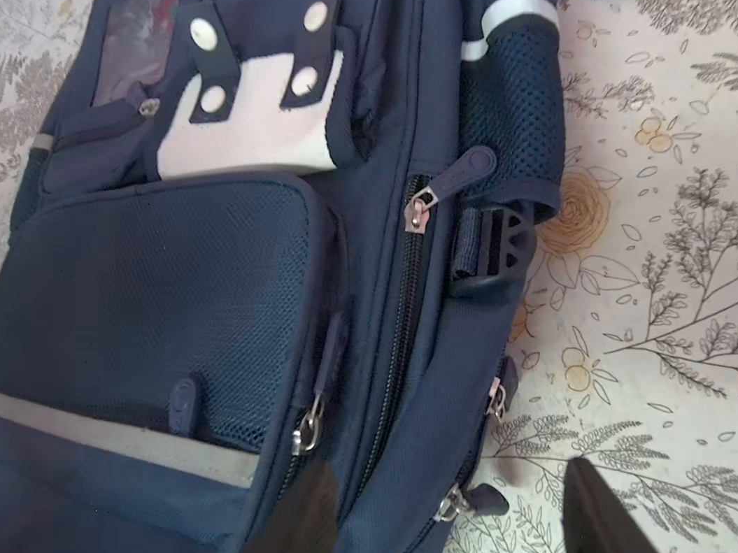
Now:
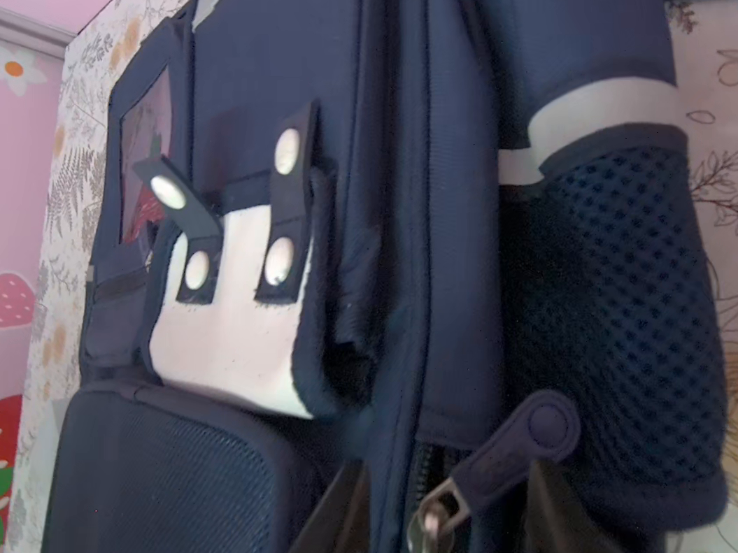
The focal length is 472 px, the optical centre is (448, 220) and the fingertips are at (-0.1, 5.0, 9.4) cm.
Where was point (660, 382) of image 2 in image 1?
[541, 144]
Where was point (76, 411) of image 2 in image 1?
[43, 227]
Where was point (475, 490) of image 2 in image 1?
[441, 190]
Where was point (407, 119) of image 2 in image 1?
[406, 0]
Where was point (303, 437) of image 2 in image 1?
[316, 187]
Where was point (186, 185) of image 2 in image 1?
[223, 31]
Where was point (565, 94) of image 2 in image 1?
out of view
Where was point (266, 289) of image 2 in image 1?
[292, 98]
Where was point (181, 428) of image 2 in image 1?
[204, 192]
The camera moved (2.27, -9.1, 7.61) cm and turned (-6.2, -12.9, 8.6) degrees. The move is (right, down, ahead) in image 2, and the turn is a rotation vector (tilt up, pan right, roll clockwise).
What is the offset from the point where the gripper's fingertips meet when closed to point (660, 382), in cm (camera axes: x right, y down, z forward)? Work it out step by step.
In image 1: (541, 144)
Lens distortion: small
Without the rotation = (541, 144) rotated by (6.2, 12.9, -8.6) degrees = (644, 60)
Parallax in y = 60 − 382 = -322 px
Pixels from centre = 60 − 220 = -160 px
Depth = (focal length × move down − pixels from centre × move ahead) ÷ parallax = (472 × (-9.1) − (-160) × 7.61) ÷ (-322) = (-4295.2 − (-1217.6)) ÷ (-322) = -3077.6 ÷ (-322) = 9.6 cm
Right of the camera ≈ 4.3 cm
Down from the camera ≈ 3.1 cm
Offset = (right, down, depth) − fingertips = (4.3, 3.1, 9.6) − (-0.1, 5.0, 9.4) = (4.4, -1.9, 0.2) cm
Between the fingers? maybe
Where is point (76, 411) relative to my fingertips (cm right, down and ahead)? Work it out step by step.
In image 1: (43, 227)
Lens distortion: small
Without the rotation = (43, 227) rotated by (6.2, 12.9, -8.6) degrees = (201, 223)
Parallax in y = 223 − 411 = -188 px
Pixels from centre = 223 − 220 = 3 px
Depth = (focal length × move down − pixels from centre × move ahead) ÷ parallax = (472 × (-9.1) − 3 × 7.61) ÷ (-188) = (-4295.2 − 22.83) ÷ (-188) = -4318.03 ÷ (-188) = 23.0 cm
Right of the camera ≈ -18.2 cm
Down from the camera ≈ 8.8 cm
Offset = (right, down, depth) − fingertips = (-18.2, 8.8, 23.0) − (-0.1, 5.0, 9.4) = (-18.1, 3.8, 13.6) cm
Between the fingers? no
